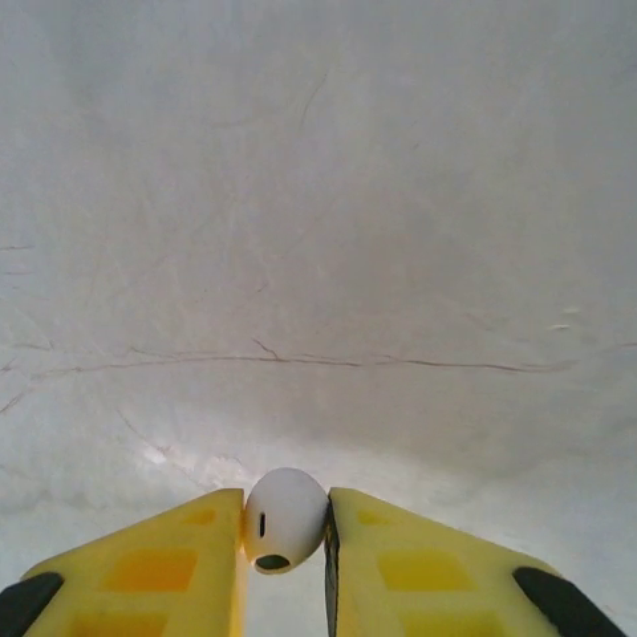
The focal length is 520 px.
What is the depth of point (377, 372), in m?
0.116
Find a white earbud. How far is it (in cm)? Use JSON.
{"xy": [288, 503], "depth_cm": 8.0}
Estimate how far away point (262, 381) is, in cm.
12.3
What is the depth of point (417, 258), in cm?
11.0
